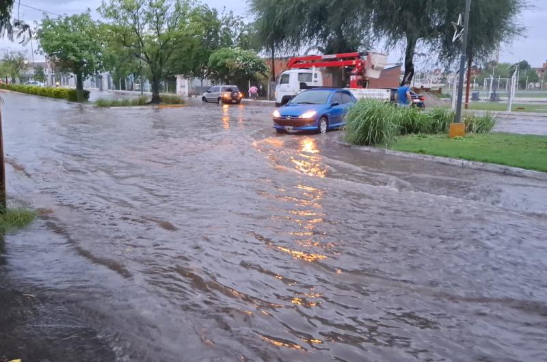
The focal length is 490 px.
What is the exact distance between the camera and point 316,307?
4.25m

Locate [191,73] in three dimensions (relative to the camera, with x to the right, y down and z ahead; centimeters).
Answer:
(-881, -1161, 5259)

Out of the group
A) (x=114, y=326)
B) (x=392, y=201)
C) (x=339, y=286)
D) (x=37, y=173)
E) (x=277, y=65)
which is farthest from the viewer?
(x=277, y=65)

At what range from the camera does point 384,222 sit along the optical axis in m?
6.65

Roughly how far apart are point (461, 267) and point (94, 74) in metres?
43.9

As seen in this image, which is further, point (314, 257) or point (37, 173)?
point (37, 173)

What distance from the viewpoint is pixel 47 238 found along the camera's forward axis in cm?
604

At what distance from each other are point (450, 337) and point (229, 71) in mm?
45033

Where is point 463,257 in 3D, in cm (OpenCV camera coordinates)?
(209, 85, 537)

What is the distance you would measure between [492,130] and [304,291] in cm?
1472

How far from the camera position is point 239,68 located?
45438 millimetres

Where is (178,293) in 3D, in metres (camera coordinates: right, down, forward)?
(-0.88, 1.04, 4.51)

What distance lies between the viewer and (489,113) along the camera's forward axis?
16.0 metres

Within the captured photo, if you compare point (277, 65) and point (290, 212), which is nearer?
point (290, 212)

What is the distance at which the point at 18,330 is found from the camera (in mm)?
3797

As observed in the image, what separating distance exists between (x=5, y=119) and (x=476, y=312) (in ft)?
74.4

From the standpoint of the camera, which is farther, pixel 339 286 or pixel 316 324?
pixel 339 286

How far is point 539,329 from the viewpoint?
3900mm

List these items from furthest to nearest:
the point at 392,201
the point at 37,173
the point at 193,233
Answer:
the point at 37,173 > the point at 392,201 > the point at 193,233

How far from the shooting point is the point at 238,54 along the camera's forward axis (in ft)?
148

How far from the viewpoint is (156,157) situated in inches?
467

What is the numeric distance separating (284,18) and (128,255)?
1231 inches

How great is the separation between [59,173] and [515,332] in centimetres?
892
